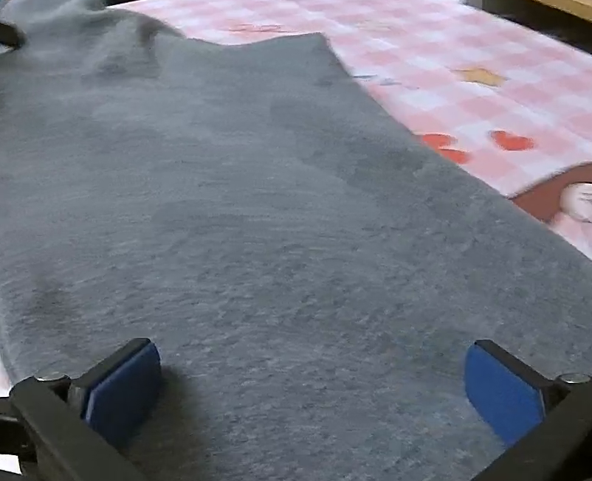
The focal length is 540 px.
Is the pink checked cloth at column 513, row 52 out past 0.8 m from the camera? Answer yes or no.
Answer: no
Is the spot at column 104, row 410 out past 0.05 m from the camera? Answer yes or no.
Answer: yes
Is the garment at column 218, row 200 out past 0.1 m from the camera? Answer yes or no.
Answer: yes
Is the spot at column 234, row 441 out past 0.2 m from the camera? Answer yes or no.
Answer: no
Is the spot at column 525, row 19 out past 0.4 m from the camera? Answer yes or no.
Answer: yes
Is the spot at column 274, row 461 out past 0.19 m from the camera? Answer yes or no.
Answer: no
